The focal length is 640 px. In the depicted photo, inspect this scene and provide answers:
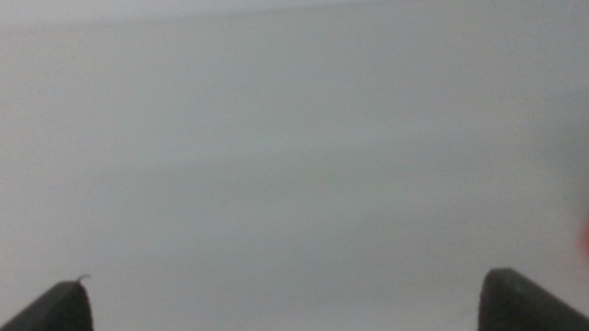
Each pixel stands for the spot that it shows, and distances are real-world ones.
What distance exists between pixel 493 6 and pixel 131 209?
412 mm

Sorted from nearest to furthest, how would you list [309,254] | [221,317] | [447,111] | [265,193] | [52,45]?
[221,317]
[309,254]
[265,193]
[447,111]
[52,45]

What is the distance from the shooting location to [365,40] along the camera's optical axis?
23.41 inches

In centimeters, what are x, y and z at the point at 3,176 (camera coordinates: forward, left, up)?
(46.0, 21.2, -0.8)

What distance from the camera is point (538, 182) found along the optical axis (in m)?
0.463

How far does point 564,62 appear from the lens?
0.570 metres

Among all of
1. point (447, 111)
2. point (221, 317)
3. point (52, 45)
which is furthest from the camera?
point (52, 45)

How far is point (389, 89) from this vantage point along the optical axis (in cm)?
54.1

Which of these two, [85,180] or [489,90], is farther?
[489,90]

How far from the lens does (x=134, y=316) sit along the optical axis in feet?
1.243

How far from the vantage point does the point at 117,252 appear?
0.412 metres

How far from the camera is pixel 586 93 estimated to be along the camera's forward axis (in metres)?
0.541

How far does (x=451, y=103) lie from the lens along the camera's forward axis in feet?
1.736

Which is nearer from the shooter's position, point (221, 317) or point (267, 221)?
point (221, 317)

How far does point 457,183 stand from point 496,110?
96 millimetres

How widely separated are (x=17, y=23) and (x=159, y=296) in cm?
35.7

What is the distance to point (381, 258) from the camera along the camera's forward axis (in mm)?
412

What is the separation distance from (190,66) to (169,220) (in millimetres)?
177

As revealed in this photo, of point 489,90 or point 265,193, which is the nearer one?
point 265,193

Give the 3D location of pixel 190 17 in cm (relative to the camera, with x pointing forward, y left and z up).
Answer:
(61.5, 10.0, 14.4)

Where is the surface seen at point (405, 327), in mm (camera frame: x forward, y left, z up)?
(376, -64, -95)

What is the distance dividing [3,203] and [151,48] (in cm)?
20.4

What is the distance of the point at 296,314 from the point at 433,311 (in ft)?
0.267
